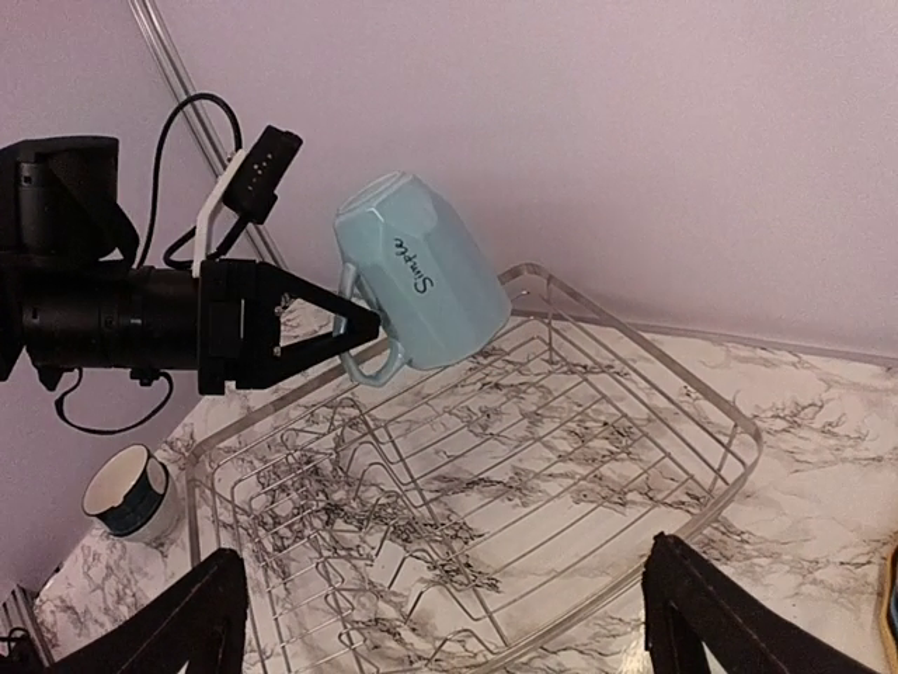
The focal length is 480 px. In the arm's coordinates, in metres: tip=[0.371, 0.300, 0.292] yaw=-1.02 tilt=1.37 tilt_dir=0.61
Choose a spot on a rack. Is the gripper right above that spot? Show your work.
Rack: at (438, 520)
Going straight down, the gripper lands: below the picture
Gap right in the picture ≈ -0.087 m
Gap up in the picture ≈ 0.184 m
Picture right, in the arm's axes = (cos(yaw), sin(yaw)) = (cos(-1.02), sin(-1.02)) = (0.523, -0.852)
Picture up, in the arm's axes = (-sin(yaw), cos(yaw)) = (0.852, 0.523)
Move = gap right * picture right + gap up * picture up = -0.087 * (0.523, -0.852) + 0.184 * (0.852, 0.523) = (0.111, 0.170) m
Target = tip + move = (0.371, 0.300) + (0.111, 0.170) = (0.482, 0.470) m
Distance to move = sqrt(0.111^2 + 0.170^2) = 0.203 m
Lined up (within 0.02 m)? 0.203 >= 0.02, so no
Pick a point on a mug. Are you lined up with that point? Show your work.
Mug: at (413, 260)
Going straight down, the gripper lands: below the picture
Gap right in the picture ≈ -0.026 m
Gap up in the picture ≈ 0.207 m
Picture right, in the arm's axes = (cos(yaw), sin(yaw)) = (cos(-1.02), sin(-1.02)) = (0.523, -0.852)
Picture up, in the arm's axes = (-sin(yaw), cos(yaw)) = (0.852, 0.523)
Move = gap right * picture right + gap up * picture up = -0.026 * (0.523, -0.852) + 0.207 * (0.852, 0.523) = (0.163, 0.130) m
Target = tip + move = (0.371, 0.300) + (0.163, 0.130) = (0.534, 0.430) m
Distance to move = sqrt(0.163^2 + 0.130^2) = 0.208 m
Lined up (within 0.02 m)? 0.208 >= 0.02, so no
